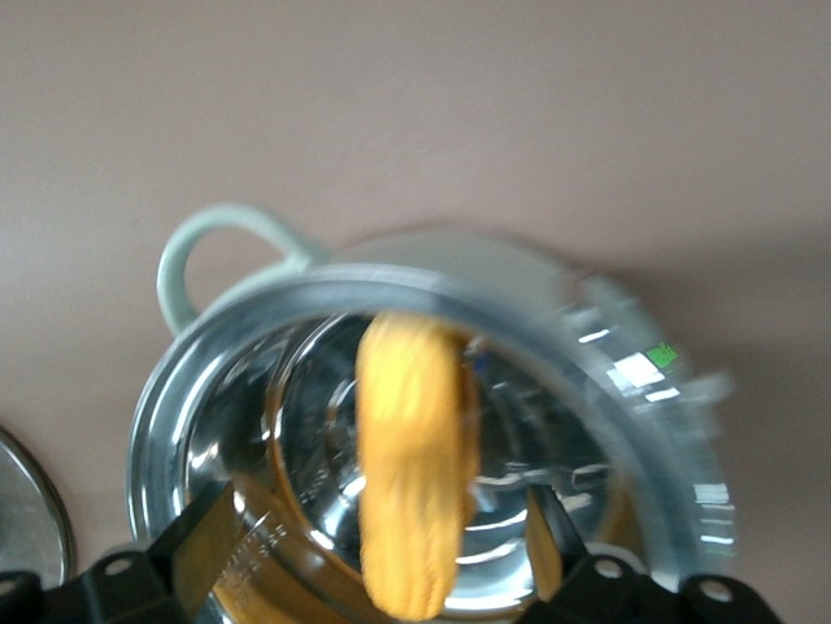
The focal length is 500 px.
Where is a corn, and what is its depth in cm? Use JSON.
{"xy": [417, 447], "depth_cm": 20.4}
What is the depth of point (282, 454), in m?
0.259
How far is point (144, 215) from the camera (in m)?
0.339
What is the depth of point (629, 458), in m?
0.177
